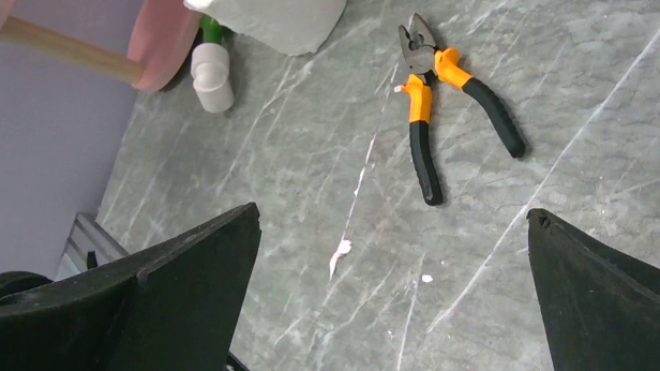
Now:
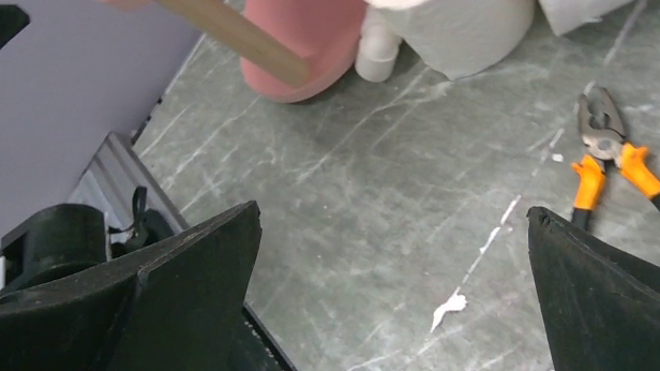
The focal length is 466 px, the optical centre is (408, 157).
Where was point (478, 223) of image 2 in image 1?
[350, 170]
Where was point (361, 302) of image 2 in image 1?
[276, 278]
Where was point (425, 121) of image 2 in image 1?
[300, 101]
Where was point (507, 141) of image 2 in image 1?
[359, 91]
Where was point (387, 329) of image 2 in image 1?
[298, 294]
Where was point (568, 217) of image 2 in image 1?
[408, 133]
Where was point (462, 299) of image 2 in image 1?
[347, 242]
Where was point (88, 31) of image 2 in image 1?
[30, 126]
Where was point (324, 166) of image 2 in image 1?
[233, 173]
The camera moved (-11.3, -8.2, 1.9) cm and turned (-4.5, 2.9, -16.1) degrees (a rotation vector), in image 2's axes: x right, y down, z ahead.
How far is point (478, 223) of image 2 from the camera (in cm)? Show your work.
In image 1: (350, 170)
Lens distortion: small
With the camera's turn undone = (350, 170) rotated by (4.5, -2.9, 16.1) degrees = (330, 114)
Shift in x = 330 - 478 = -148 px
Pixels from centre = 330 - 408 = -78 px
Depth = (focal length × move right - pixels from centre × move ahead) / shift = (466 × (-11.3) - (-78) × 1.9) / (-148) = (-5265.8 - (-148.2)) / (-148) = -5117.6 / (-148) = 34.6 cm
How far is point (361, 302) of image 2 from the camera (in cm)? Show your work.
In image 1: (276, 278)
Lens distortion: small
With the camera's turn undone = (276, 278) rotated by (4.5, -2.9, 16.1) degrees = (229, 197)
Shift in x = 229 - 361 = -132 px
Pixels from centre = 229 - 408 = -179 px
Depth = (focal length × move right - pixels from centre × move ahead) / shift = (466 × (-11.3) - (-179) × 1.9) / (-132) = (-5265.8 - (-340.1)) / (-132) = -4925.7 / (-132) = 37.3 cm
